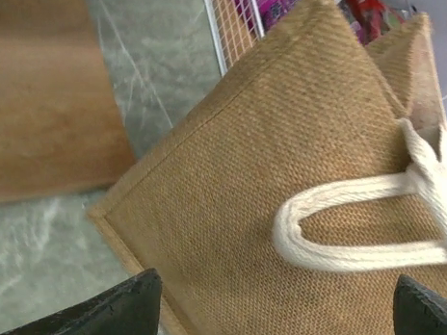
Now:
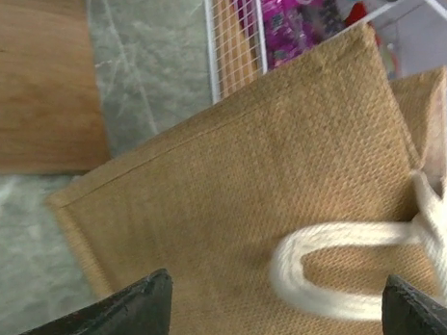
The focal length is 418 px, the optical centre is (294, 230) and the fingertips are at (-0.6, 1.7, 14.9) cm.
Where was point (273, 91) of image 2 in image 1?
[253, 70]
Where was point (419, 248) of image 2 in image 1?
[417, 195]
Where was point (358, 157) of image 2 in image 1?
[340, 116]
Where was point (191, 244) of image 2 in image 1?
[210, 229]
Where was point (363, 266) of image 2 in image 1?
[370, 223]
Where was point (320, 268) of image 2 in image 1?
[327, 231]
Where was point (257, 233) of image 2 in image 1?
[264, 207]
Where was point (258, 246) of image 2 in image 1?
[267, 219]
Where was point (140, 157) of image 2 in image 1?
[155, 158]
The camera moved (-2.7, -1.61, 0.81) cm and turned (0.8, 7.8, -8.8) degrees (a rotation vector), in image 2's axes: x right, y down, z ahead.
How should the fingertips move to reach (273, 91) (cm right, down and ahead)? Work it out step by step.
In image 1: (253, 70)
Lens distortion: small
Corrected for the turn = (253, 70) rotated by (-0.8, -7.8, 8.8) degrees = (220, 65)
Shift in x = 220 - 273 = -53 px
Pixels from centre = 220 - 294 = -74 px
Depth = (focal length * move right - pixels from centre * move ahead) / shift = (418 * (-2.7) - (-74) * 0.81) / (-53) = (-1128.6 - (-59.94)) / (-53) = -1068.66 / (-53) = 20.2 cm
Right of the camera = (x - centre x) * depth / focal length = (273 - 294) * 20.2 / 418 = -1.0 cm
Down from the camera = (y - centre y) * depth / focal length = (91 - 230) * 20.2 / 418 = -6.7 cm
From the fingertips = (right, down, depth) - fingertips = (-1.0, -6.7, 20.2) - (-0.6, 1.7, 14.9) = (-0.4, -8.4, 5.3) cm
Would closing now pinch that exact spot? no
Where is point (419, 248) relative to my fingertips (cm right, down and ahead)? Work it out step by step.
In image 1: (417, 195)
Lens distortion: small
Corrected for the turn = (417, 195) rotated by (-0.8, -7.8, 8.8) degrees = (361, 216)
Shift in x = 361 - 419 = -58 px
Pixels from centre = 361 - 294 = 67 px
Depth = (focal length * move right - pixels from centre * move ahead) / shift = (418 * (-2.7) - 67 * 0.81) / (-58) = (-1128.6 - 54.27) / (-58) = -1182.87 / (-58) = 20.4 cm
Right of the camera = (x - centre x) * depth / focal length = (419 - 294) * 20.4 / 418 = 6.1 cm
Down from the camera = (y - centre y) * depth / focal length = (248 - 230) * 20.4 / 418 = 0.9 cm
From the fingertips = (right, down, depth) - fingertips = (6.1, 0.9, 20.4) - (-0.6, 1.7, 14.9) = (6.7, -0.8, 5.5) cm
Would closing now pinch that exact spot? no
